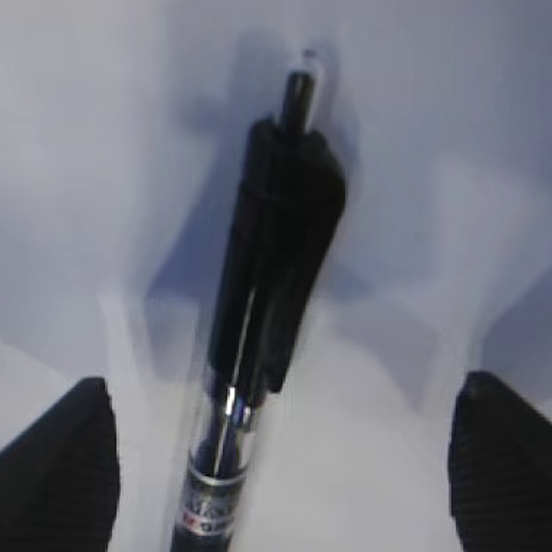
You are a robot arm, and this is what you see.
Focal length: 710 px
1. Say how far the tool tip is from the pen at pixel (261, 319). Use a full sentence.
The pen at pixel (261, 319) is located 15 millimeters from the end effector's fingertips.
